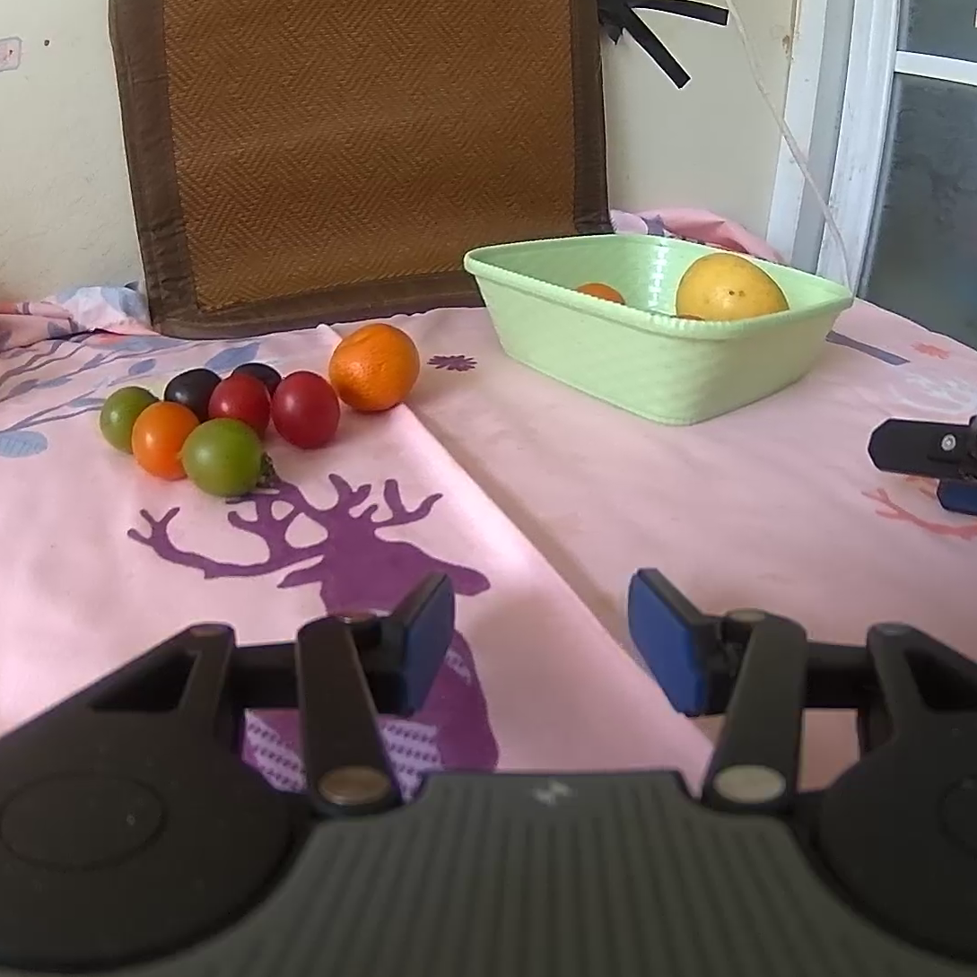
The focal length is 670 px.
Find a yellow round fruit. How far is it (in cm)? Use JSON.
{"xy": [721, 288], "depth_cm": 32.6}
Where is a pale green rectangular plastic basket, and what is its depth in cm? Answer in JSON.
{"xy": [667, 369], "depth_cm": 27.7}
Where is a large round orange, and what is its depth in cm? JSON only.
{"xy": [378, 361], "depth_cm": 27.6}
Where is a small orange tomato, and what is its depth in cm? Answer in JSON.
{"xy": [158, 433], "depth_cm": 21.8}
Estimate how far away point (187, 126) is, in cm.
39.0
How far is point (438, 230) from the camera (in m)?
0.513
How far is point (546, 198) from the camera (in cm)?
54.7
